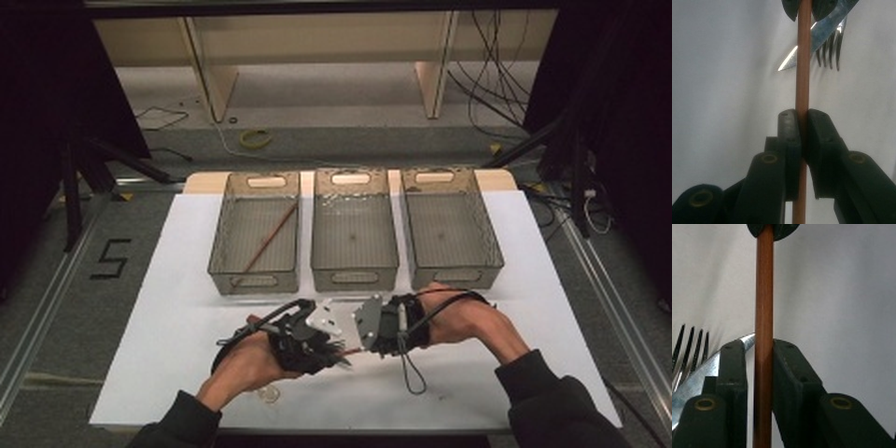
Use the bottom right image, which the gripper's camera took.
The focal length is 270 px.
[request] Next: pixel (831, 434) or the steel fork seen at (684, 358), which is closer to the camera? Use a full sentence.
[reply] Comparing pixel (831, 434) with the steel fork seen at (684, 358), the nearer to the camera is pixel (831, 434).
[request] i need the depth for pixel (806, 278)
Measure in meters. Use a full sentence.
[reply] The distance between the lens and pixel (806, 278) is 0.182 meters.
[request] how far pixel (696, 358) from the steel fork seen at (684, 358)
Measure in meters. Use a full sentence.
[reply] Pixel (696, 358) and the steel fork seen at (684, 358) are 0.007 meters apart.
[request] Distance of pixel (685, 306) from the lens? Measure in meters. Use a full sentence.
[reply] Looking through the camera, pixel (685, 306) is about 0.161 meters away.
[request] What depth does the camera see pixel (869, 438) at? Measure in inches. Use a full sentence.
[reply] Pixel (869, 438) has a depth from the camera of 2.4 inches.
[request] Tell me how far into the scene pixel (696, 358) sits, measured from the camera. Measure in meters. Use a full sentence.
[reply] Relative to the camera, pixel (696, 358) sits at a depth of 0.152 meters.
